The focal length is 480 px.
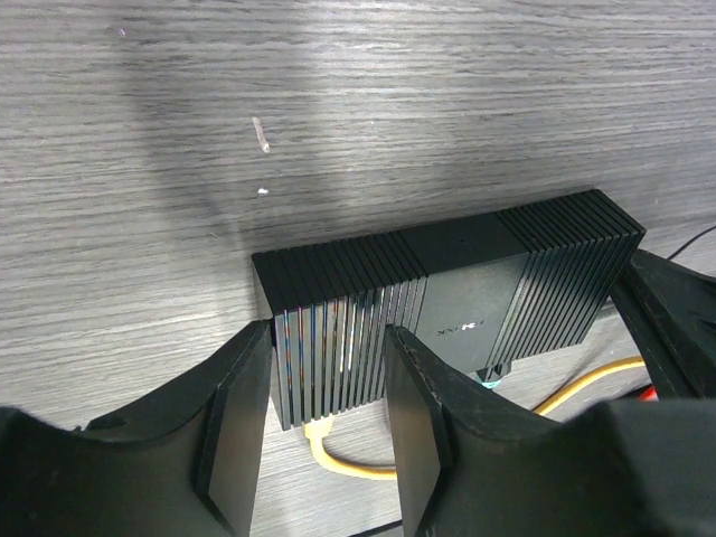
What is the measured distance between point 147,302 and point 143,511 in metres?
0.11

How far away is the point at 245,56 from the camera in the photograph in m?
0.11

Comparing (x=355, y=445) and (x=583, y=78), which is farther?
(x=355, y=445)

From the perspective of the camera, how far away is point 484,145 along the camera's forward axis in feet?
0.53

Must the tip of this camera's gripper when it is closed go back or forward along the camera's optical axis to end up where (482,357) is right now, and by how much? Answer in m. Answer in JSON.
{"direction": "forward", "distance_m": 0.048}

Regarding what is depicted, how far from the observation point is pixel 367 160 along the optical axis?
0.483 feet

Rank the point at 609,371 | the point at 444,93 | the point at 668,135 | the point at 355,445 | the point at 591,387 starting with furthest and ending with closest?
the point at 591,387
the point at 609,371
the point at 355,445
the point at 668,135
the point at 444,93

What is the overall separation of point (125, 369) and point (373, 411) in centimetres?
13.0

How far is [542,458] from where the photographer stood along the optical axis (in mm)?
44

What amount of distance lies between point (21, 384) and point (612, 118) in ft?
0.73

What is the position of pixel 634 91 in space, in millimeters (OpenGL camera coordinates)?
(94, 61, -168)

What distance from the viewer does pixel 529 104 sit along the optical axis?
0.16 metres

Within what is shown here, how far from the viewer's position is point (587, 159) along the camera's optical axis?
18.3 cm

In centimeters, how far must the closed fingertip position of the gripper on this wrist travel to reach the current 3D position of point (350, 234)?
3.5

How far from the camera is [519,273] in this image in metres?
0.17

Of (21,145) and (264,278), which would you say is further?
(264,278)

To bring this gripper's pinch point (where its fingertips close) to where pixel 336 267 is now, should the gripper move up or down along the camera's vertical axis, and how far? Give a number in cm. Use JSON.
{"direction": "up", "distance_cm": 1.9}

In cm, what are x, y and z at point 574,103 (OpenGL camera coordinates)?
(7.1, 5.5, -16.2)

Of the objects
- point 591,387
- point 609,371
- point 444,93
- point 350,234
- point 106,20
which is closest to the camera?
point 106,20

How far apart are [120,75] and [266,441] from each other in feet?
0.60

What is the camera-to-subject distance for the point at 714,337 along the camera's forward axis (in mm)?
192

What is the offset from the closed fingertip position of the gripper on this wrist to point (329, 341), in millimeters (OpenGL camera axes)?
(1, -5, -9)

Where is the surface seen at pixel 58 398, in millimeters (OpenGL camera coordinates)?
(-106, -46, -166)

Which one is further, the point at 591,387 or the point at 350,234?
the point at 591,387

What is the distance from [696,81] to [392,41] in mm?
123

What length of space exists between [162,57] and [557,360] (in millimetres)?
267

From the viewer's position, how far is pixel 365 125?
0.14 m
